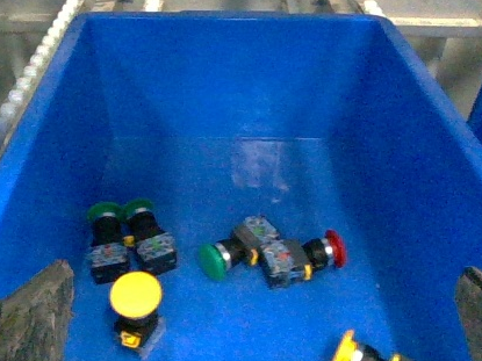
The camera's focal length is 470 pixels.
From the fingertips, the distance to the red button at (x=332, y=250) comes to 37.3 cm.
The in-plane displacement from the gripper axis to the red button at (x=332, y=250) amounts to 10.7 cm right and 22.1 cm down.
